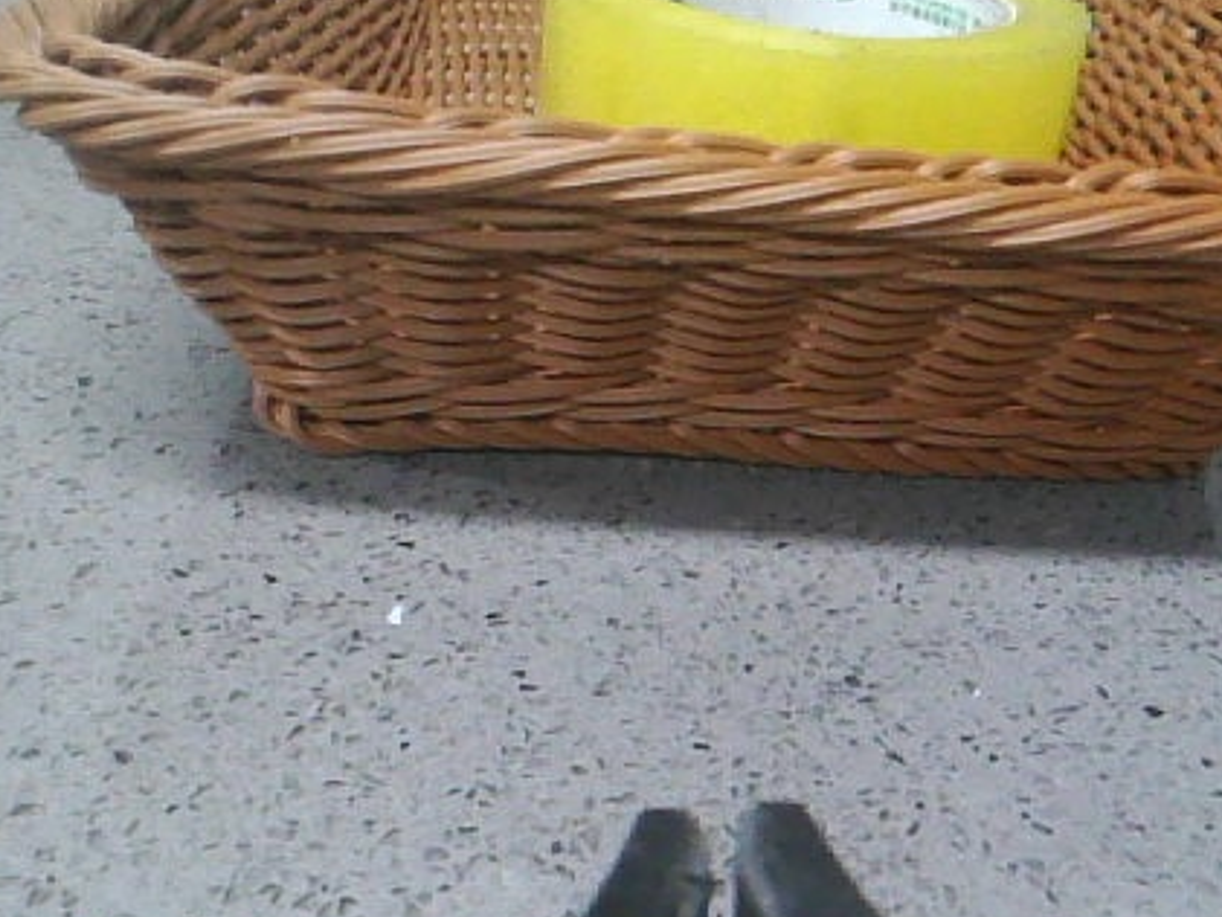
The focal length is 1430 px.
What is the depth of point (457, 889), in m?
0.171
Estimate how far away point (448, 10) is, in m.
0.431
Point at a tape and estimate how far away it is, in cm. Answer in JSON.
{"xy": [805, 36], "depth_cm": 24.9}
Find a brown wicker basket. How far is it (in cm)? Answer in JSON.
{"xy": [436, 265], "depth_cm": 20.8}
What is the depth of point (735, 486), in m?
0.253
